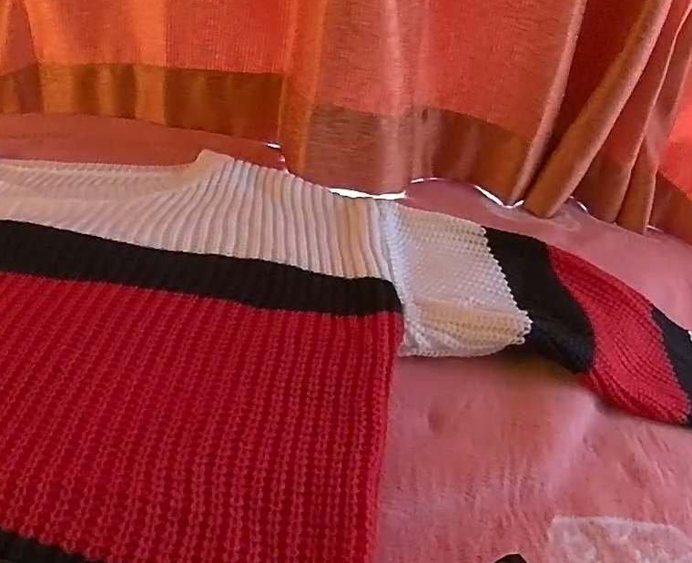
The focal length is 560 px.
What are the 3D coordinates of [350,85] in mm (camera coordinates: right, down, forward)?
(7, -157, 431)

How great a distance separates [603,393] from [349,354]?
6.62 inches

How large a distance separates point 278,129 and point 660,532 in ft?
1.50

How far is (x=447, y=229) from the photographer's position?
43.8 cm

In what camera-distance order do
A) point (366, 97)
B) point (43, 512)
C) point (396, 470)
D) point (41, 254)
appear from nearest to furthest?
1. point (43, 512)
2. point (396, 470)
3. point (41, 254)
4. point (366, 97)

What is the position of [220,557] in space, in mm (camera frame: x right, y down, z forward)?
(-45, 102, 188)

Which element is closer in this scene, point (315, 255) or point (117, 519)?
point (117, 519)

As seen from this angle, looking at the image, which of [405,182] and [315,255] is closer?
[315,255]

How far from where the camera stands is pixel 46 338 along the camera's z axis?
0.853 ft

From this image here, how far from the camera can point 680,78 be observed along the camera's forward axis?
469 mm

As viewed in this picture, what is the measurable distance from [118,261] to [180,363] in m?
0.10

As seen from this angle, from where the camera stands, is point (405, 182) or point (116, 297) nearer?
point (116, 297)

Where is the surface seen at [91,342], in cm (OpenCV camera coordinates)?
(-12.9, 2.7, 26.5)

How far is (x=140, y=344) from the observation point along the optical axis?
270 mm

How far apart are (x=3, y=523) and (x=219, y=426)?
0.10 metres

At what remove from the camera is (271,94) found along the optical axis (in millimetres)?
514

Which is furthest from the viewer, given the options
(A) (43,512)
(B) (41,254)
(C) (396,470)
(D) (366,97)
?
(D) (366,97)

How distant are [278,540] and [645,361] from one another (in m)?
0.31

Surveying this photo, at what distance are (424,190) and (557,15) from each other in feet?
0.69

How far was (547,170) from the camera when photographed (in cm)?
52.9

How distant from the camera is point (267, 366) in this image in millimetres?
275

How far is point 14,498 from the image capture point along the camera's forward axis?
0.18m

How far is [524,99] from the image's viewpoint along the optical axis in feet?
1.59
